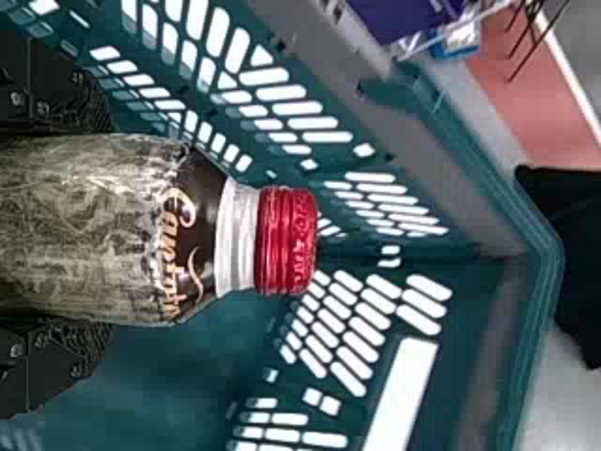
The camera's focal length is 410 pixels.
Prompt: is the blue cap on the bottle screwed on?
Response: the cap on the bottle is red, not blue, and it looks to be on.

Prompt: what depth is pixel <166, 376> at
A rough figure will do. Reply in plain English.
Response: As far as I can tell, pixel <166, 376> is 349 mm from the camera.

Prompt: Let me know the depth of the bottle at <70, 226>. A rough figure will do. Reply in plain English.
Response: The camera is separated from the bottle at <70, 226> by 122 mm.

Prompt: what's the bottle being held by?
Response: it's held between the black gripper fingers.

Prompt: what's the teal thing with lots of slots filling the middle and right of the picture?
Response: a plastic basket

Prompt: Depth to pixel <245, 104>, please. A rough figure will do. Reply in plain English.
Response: Along the camera's viewing axis, pixel <245, 104> is 254 mm out.

